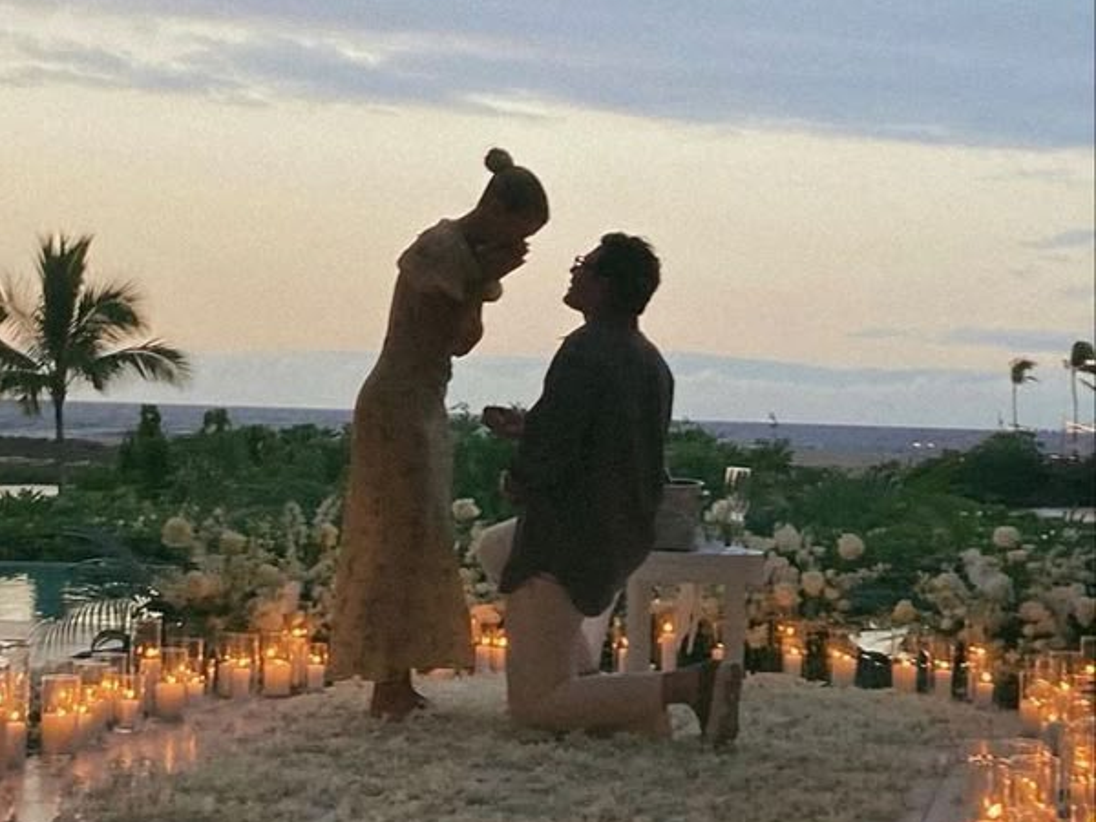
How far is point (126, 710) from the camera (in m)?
5.16
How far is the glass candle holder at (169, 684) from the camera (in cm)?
532.8
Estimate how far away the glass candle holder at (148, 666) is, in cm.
541.4
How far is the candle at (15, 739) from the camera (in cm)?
456.6
